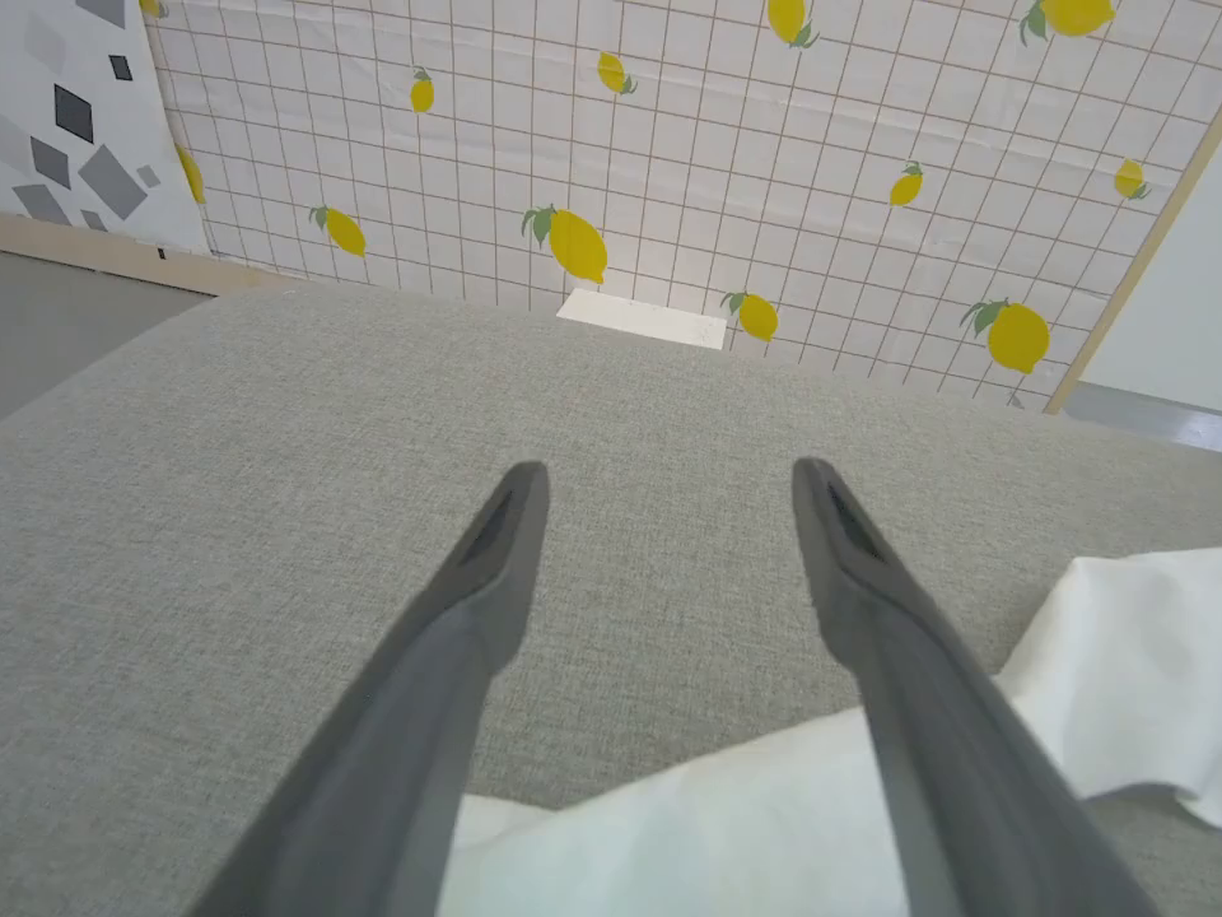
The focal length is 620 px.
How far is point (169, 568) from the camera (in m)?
0.196
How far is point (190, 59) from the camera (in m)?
0.787
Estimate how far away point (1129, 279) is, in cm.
74.7
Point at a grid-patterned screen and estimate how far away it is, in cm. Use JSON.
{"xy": [726, 129], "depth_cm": 73.6}
